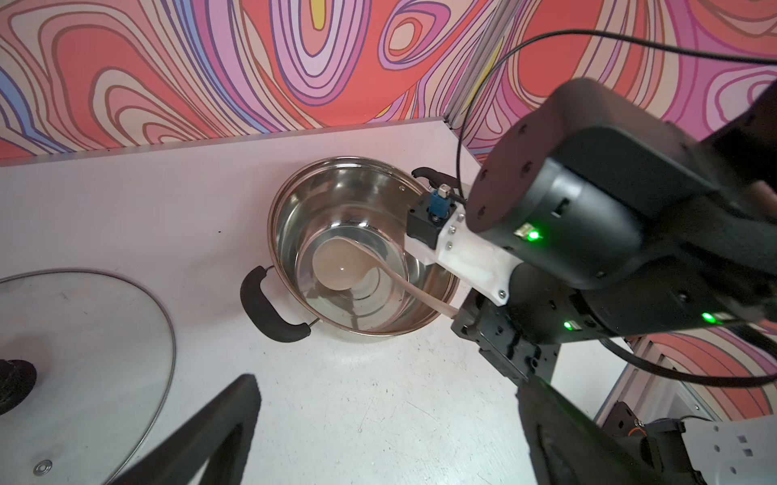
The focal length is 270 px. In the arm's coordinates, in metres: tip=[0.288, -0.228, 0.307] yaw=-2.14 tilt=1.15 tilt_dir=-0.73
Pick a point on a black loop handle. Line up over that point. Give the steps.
Black loop handle: at (269, 310)
Where the gripper would land: (308, 438)
Error right in the picture ≈ -0.064 m
Error up in the picture ≈ 0.091 m
Picture right, in the arm's axes = (cos(yaw), sin(yaw)) = (cos(-2.14), sin(-2.14)) = (-0.539, -0.842)
Picture up, in the arm's axes = (-sin(yaw), cos(yaw)) = (0.842, -0.539)
Move = error right · picture right + error up · picture up = -0.064 · (-0.539, -0.842) + 0.091 · (0.842, -0.539) = (0.111, 0.005) m
Target = tip + move = (0.288, -0.228) + (0.111, 0.005) = (0.399, -0.223) m
Length of the move = √(0.111² + 0.005²) = 0.111 m
Lined up already (within 0.02 m)? 0.111 ≥ 0.02, so no
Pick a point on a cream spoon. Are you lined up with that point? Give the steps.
Cream spoon: at (336, 267)
Where the gripper would land: (308, 438)
Error right in the picture ≈ 0.001 m
Error up in the picture ≈ 0.186 m
Picture right, in the arm's axes = (cos(yaw), sin(yaw)) = (cos(-2.14), sin(-2.14)) = (-0.539, -0.842)
Picture up, in the arm's axes = (-sin(yaw), cos(yaw)) = (0.842, -0.539)
Move = error right · picture right + error up · picture up = 0.001 · (-0.539, -0.842) + 0.186 · (0.842, -0.539) = (0.156, -0.101) m
Target = tip + move = (0.288, -0.228) + (0.156, -0.101) = (0.444, -0.329) m
Length of the move = √(0.156² + (-0.101)²) = 0.186 m
Lined up (within 0.02 m)? 0.186 ≥ 0.02, so no
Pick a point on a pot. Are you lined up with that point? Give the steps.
Pot: at (302, 201)
Where the gripper would land: (308, 438)
Error right in the picture ≈ -0.061 m
Error up in the picture ≈ 0.255 m
Picture right, in the arm's axes = (cos(yaw), sin(yaw)) = (cos(-2.14), sin(-2.14)) = (-0.539, -0.842)
Picture up, in the arm's axes = (-sin(yaw), cos(yaw)) = (0.842, -0.539)
Move = error right · picture right + error up · picture up = -0.061 · (-0.539, -0.842) + 0.255 · (0.842, -0.539) = (0.248, -0.086) m
Target = tip + move = (0.288, -0.228) + (0.248, -0.086) = (0.536, -0.314) m
Length of the move = √(0.248² + (-0.086)²) = 0.262 m
Lined up (within 0.02 m)? 0.262 ≥ 0.02, so no
